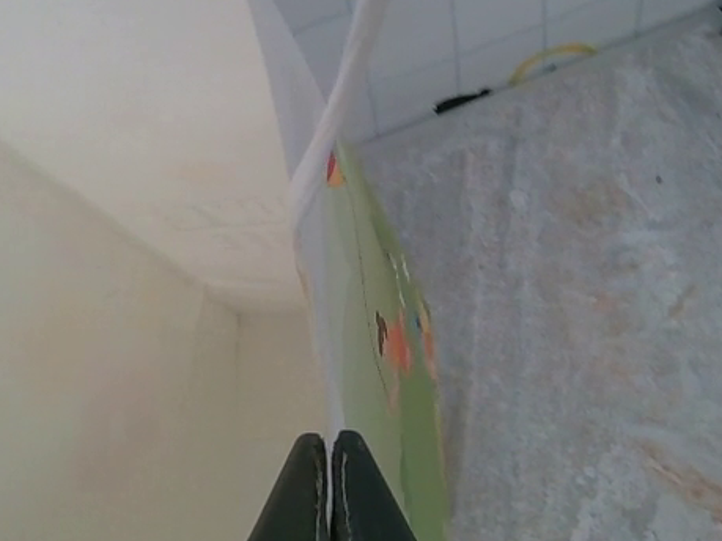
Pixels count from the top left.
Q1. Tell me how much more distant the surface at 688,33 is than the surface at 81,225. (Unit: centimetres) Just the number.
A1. 30.6

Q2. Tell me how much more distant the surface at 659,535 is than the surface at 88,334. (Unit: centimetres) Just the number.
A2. 16.0

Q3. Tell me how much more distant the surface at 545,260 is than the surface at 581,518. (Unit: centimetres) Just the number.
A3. 7.2

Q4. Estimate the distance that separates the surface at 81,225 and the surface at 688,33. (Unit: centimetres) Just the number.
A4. 48.8

